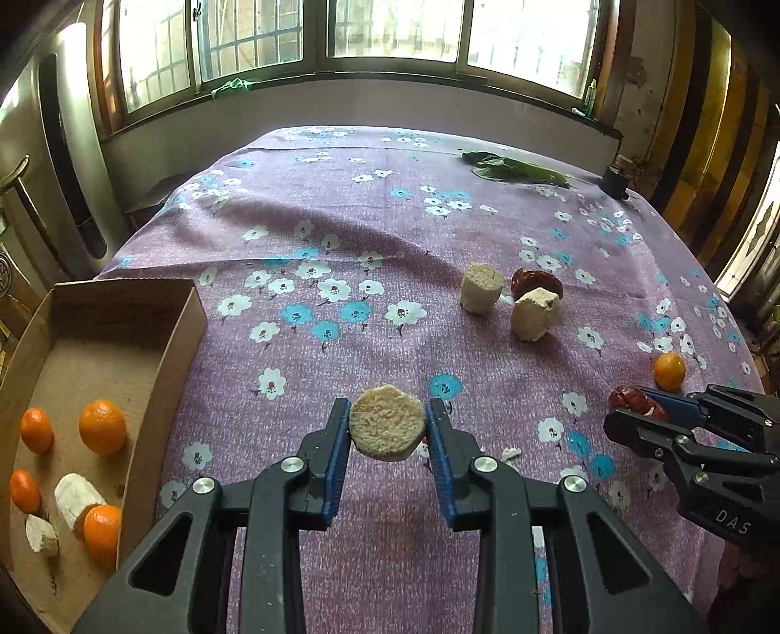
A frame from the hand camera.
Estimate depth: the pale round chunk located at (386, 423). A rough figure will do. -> 11 centimeters
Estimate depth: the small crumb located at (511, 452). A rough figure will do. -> 15 centimeters
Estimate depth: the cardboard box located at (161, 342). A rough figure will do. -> 17 centimeters
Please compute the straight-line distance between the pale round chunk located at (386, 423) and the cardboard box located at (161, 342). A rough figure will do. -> 18 centimeters
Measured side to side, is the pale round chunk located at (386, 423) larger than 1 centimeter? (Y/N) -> Y
